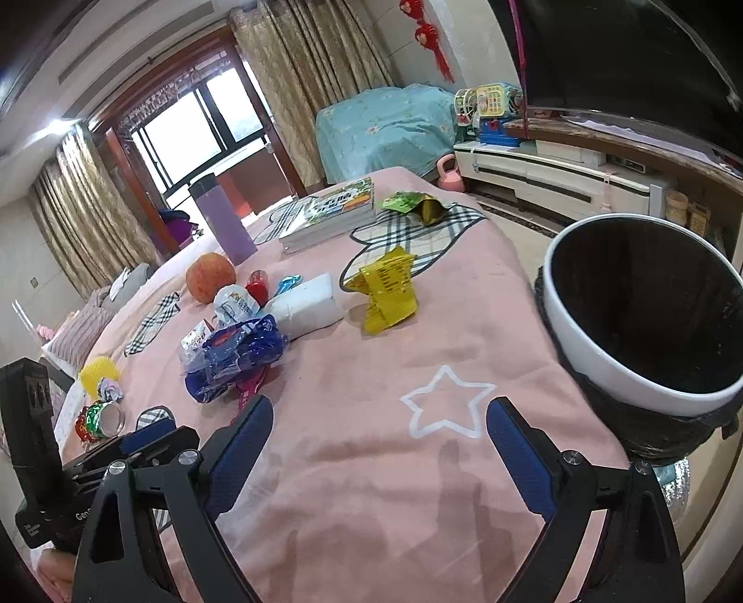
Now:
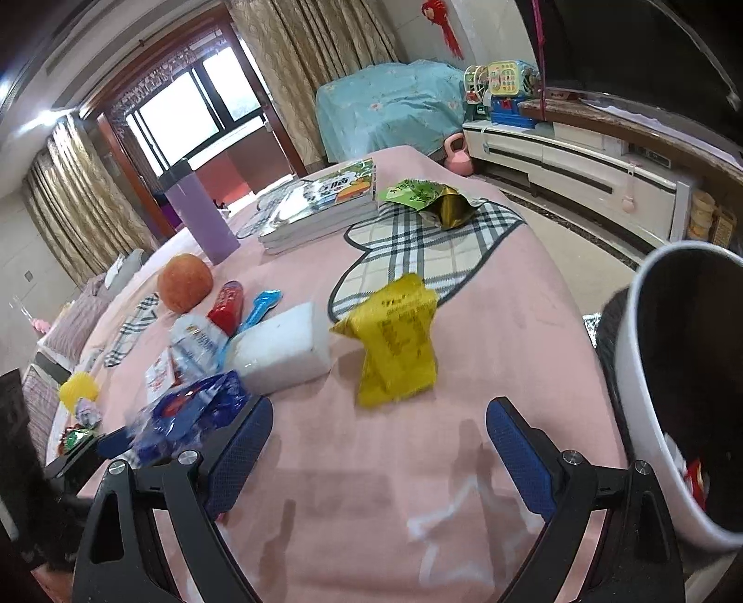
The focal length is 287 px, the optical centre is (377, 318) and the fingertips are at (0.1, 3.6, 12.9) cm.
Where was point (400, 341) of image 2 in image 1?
[392, 282]
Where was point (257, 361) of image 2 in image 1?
[289, 310]
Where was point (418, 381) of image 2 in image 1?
[405, 312]
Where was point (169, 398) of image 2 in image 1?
[217, 333]
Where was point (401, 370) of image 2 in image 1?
[393, 304]
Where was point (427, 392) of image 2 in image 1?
[411, 318]
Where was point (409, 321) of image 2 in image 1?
[397, 268]
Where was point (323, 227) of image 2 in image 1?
[332, 230]
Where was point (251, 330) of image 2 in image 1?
[283, 295]
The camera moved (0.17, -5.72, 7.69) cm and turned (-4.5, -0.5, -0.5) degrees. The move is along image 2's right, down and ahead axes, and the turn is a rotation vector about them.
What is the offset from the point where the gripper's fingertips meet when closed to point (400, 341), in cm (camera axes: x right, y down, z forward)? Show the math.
In image 1: (392, 282)
Lens distortion: small
Corrected for the turn = (392, 282) rotated by (4.5, 0.5, 0.5) degrees = (395, 259)
Disparity in y = 259 - 341 = -82 px
Pixels from centre = 259 - 318 = -59 px
Depth = (focal length * move down - pixels from centre * move ahead) / disparity = (287 * (-5.72) - (-59) * 7.69) / (-82) = (-1641.64 - (-453.71)) / (-82) = -1187.93 / (-82) = 14.5 cm
Right of the camera = (x - centre x) * depth / focal length = (400 - 377) * 14.5 / 287 = 1.2 cm
Down from the camera = (y - centre y) * depth / focal length = (341 - 318) * 14.5 / 287 = 1.2 cm
From the fingertips = (right, down, depth) - fingertips = (1.2, 1.2, 14.5) - (0.1, 3.6, 12.9) = (1.1, -2.4, 1.6) cm
Between the fingers? no
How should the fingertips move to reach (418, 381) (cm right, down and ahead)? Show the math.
In image 1: (405, 312)
Lens distortion: small
Corrected for the turn = (405, 312) rotated by (4.5, 0.5, 0.5) degrees = (408, 290)
Disparity in y = 290 - 381 = -91 px
Pixels from centre = 290 - 318 = -28 px
Depth = (focal length * move down - pixels from centre * move ahead) / disparity = (287 * (-5.72) - (-28) * 7.69) / (-91) = (-1641.64 - (-215.32)) / (-91) = -1426.32 / (-91) = 15.7 cm
Right of the camera = (x - centre x) * depth / focal length = (418 - 377) * 15.7 / 287 = 2.2 cm
Down from the camera = (y - centre y) * depth / focal length = (381 - 318) * 15.7 / 287 = 3.4 cm
From the fingertips = (right, down, depth) - fingertips = (2.2, 3.4, 15.7) - (0.1, 3.6, 12.9) = (2.1, -0.2, 2.8) cm
Between the fingers? no
